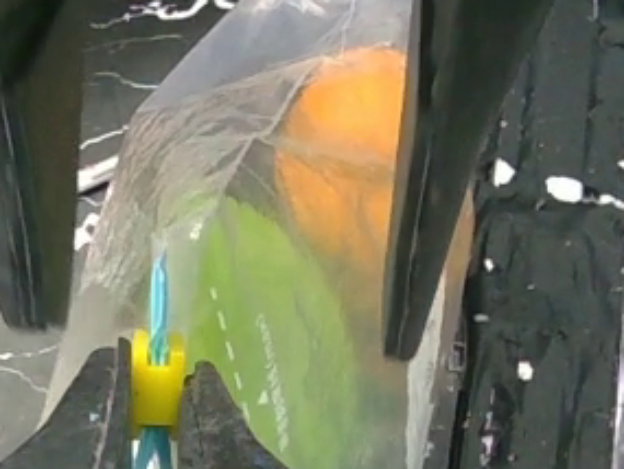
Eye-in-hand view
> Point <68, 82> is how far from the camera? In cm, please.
15.7 cm
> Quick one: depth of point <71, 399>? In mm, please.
125 mm
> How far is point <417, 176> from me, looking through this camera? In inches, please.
5.4 in
